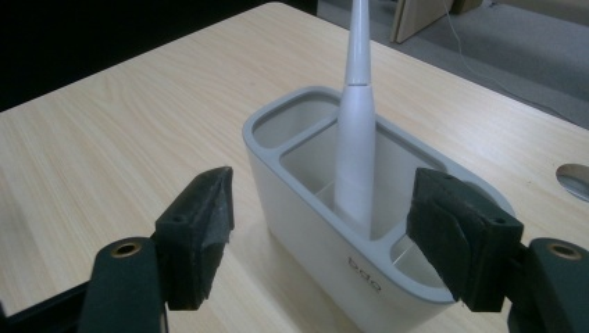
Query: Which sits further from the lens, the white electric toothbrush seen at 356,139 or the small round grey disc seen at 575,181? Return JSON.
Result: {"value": "small round grey disc"}
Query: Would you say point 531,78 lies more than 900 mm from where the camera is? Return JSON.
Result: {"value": true}
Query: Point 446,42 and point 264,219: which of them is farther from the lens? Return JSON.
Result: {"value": "point 446,42"}
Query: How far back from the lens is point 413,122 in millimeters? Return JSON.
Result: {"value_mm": 349}
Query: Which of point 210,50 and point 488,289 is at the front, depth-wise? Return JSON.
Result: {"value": "point 488,289"}
